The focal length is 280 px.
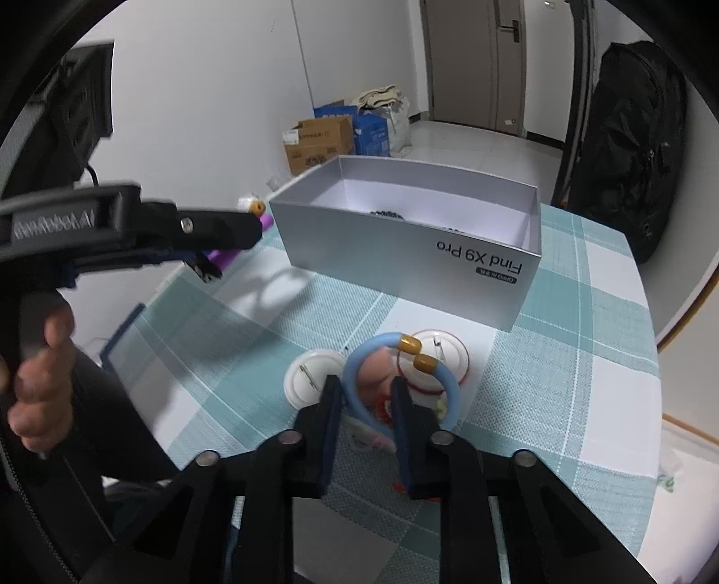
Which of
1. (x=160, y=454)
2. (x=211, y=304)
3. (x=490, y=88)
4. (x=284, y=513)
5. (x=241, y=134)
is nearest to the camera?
(x=284, y=513)

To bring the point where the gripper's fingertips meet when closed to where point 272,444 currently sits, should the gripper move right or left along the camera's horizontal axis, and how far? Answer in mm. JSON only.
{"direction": "left", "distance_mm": 28}

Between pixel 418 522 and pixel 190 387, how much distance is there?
163 mm

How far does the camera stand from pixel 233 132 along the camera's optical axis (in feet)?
2.618

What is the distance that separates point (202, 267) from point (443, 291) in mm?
137

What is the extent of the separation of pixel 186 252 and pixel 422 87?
2.601m

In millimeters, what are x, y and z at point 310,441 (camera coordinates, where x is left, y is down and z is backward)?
(17, 39, -75)

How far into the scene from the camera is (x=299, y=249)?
206mm

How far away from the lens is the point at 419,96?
1.851 meters

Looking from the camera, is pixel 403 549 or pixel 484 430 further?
pixel 484 430

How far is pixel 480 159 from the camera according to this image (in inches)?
53.02

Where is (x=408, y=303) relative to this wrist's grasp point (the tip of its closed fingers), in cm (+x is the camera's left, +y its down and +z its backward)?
(-2.7, -4.3, -5.7)

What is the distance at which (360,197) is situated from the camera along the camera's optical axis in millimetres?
254

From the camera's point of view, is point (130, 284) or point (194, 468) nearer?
point (194, 468)

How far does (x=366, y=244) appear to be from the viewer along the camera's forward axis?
0.551 ft

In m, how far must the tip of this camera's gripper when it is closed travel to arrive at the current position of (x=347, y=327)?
0.059

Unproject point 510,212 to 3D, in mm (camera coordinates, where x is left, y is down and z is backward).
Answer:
(-116, -81, -191)

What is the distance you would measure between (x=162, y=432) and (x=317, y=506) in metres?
0.116

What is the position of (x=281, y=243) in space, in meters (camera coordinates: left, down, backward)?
(0.081, -0.066, -0.251)

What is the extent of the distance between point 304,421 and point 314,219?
0.131 m

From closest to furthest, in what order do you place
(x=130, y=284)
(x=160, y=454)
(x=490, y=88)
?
(x=160, y=454), (x=130, y=284), (x=490, y=88)

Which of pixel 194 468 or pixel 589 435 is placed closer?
pixel 194 468

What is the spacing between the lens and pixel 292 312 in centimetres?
19.3

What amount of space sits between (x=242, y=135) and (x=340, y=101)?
2.161ft

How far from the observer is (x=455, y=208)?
0.705 feet

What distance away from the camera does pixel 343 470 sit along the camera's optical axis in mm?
121

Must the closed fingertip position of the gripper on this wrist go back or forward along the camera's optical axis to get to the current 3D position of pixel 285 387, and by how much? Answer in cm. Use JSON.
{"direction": "forward", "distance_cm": 2.3}
